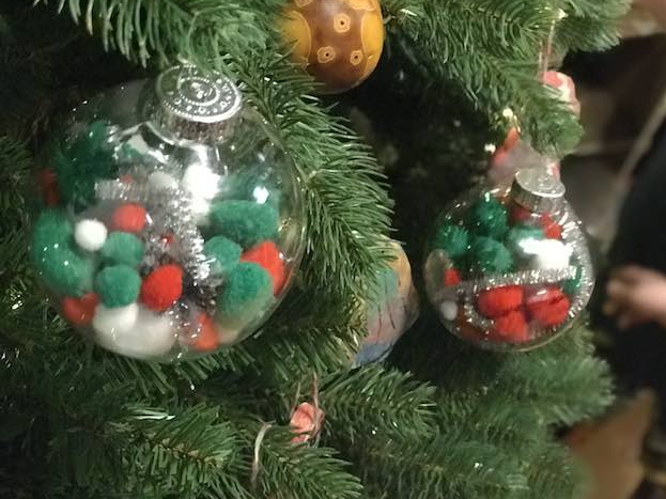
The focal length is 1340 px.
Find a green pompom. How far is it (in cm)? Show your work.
Position in the image: (84, 165)
Edge pixels: (68, 201), (102, 122)
Size in the image = sqrt((102 - 68)**2 + (201 - 122)**2) = 86 px
True size ~ 2.5 cm
Distance from the camera = focal length * true size / size in the image = 1340 * 2.5 / 86 = 39.0 cm
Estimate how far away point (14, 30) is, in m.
0.457
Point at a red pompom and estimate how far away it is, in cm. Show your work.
Position in the image: (267, 262)
Edge pixels: (254, 246), (283, 285)
Size in the image = sqrt((283 - 254)**2 + (285 - 246)**2) = 49 px
True size ~ 1.5 cm
Distance from the camera = focal length * true size / size in the image = 1340 * 1.5 / 49 = 41.0 cm
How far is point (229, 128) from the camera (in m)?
0.389
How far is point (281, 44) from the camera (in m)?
0.434
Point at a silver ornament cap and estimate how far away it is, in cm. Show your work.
Position in the image: (195, 105)
Edge pixels: (155, 100), (239, 109)
Size in the image = sqrt((239 - 155)**2 + (109 - 100)**2) = 84 px
True size ~ 2.4 cm
Distance from the camera = focal length * true size / size in the image = 1340 * 2.4 / 84 = 38.3 cm
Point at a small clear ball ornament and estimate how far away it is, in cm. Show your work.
Position in the image: (168, 217)
Edge pixels: (151, 358), (185, 63)
Size in the image = sqrt((185 - 151)**2 + (358 - 63)**2) = 297 px
True size ~ 8.6 cm
Distance from the camera = focal length * true size / size in the image = 1340 * 8.6 / 297 = 38.8 cm
